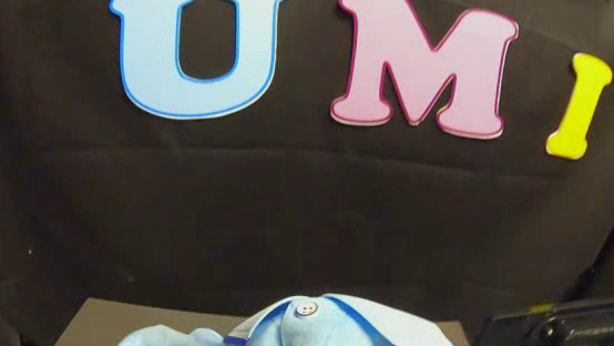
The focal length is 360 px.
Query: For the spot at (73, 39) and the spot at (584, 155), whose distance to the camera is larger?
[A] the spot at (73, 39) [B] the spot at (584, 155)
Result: B
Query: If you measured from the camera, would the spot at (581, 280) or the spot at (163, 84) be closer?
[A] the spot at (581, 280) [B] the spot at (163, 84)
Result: B
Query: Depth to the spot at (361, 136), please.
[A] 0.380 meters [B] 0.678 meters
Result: B
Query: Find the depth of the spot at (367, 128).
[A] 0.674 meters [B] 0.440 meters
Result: A
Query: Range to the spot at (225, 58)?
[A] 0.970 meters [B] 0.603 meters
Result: B
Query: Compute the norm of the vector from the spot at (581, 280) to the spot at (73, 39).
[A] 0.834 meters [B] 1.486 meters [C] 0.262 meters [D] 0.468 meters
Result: B
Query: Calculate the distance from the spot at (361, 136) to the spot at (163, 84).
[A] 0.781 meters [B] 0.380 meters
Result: B
